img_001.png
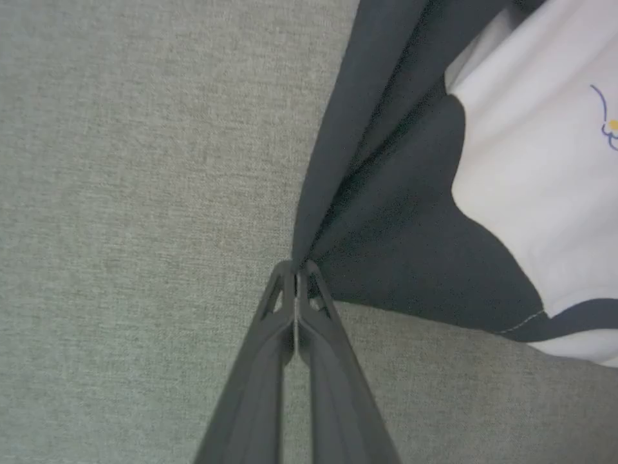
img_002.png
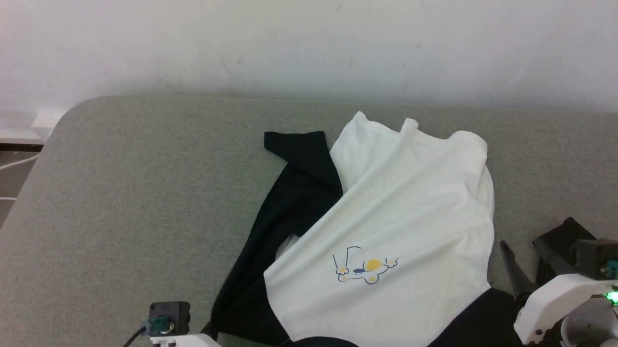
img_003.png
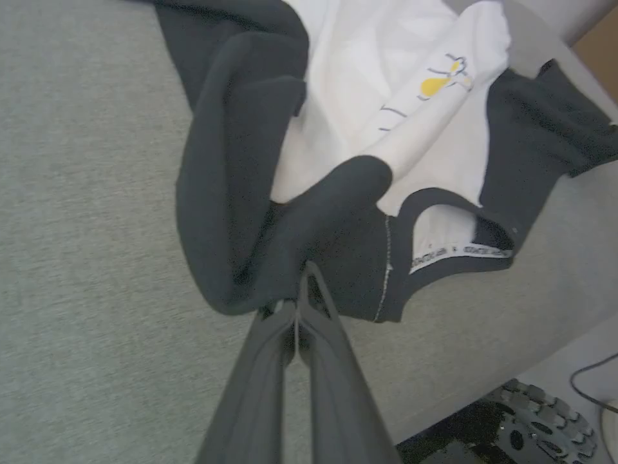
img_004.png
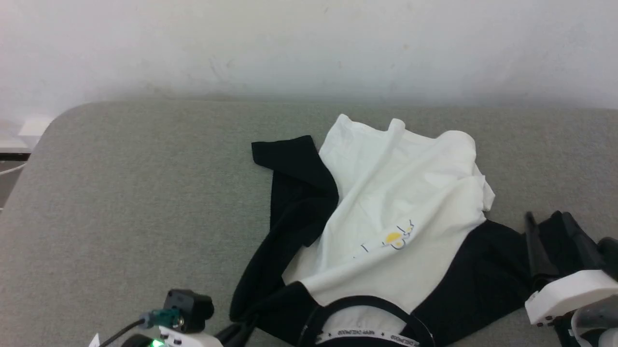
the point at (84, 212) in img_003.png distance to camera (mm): 170
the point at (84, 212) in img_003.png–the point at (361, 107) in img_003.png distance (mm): 203
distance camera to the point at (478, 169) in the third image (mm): 273
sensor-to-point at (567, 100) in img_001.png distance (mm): 136
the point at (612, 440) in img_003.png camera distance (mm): 649
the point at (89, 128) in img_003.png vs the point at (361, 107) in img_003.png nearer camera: point at (89, 128) in img_003.png
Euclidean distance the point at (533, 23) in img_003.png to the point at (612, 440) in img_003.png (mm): 846
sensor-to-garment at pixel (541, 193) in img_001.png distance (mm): 134
